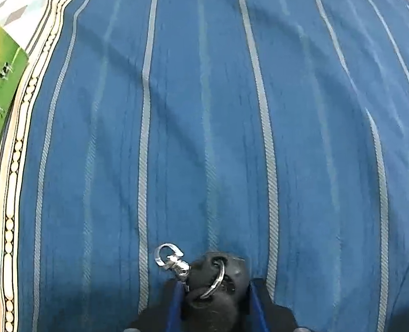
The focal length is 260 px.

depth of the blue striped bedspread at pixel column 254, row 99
The image puts the blue striped bedspread at pixel column 254, row 99 at a depth of 147 mm.
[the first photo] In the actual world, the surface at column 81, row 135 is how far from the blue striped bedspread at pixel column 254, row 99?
From the surface at column 81, row 135 to the blue striped bedspread at pixel column 254, row 99 it is 106 mm.
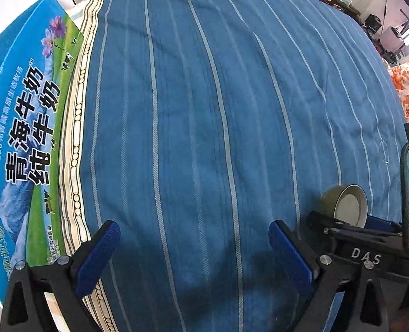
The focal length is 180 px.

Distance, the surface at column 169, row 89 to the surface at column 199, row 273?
The estimated distance from the surface at column 199, row 273 to the surface at column 169, row 89 is 178 mm.
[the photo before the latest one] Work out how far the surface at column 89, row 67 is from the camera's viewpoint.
The camera is separated from the surface at column 89, row 67 by 168 mm.
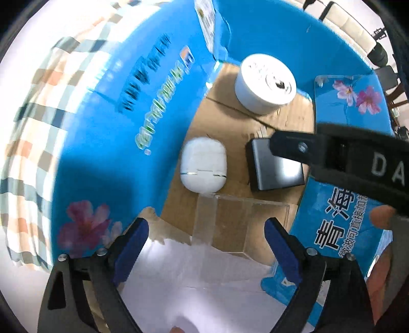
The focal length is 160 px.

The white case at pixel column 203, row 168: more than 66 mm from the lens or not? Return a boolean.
true
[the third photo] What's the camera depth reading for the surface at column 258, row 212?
The surface at column 258, row 212 is at a depth of 162 mm.
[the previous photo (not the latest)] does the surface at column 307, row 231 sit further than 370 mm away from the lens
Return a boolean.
false
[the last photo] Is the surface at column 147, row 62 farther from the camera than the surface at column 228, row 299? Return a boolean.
false
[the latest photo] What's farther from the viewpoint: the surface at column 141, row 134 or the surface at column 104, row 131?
Out of the surface at column 141, row 134 and the surface at column 104, row 131, the one further from the camera is the surface at column 141, row 134.
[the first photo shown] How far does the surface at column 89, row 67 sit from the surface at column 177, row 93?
distance from the surface at column 177, row 93 to the surface at column 89, row 67 is roughly 77 mm
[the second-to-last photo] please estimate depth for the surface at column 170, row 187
The surface at column 170, row 187 lies at roughly 153 mm from the camera.
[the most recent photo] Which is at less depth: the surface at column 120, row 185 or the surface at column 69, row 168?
Comparing the surface at column 120, row 185 with the surface at column 69, row 168, the nearer to the camera is the surface at column 69, row 168.
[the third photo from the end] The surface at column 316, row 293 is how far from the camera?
From where the picture was taken, the surface at column 316, row 293 is about 111 mm away.
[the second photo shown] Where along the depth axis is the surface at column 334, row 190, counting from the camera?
The range from the camera to the surface at column 334, row 190 is 151 mm.
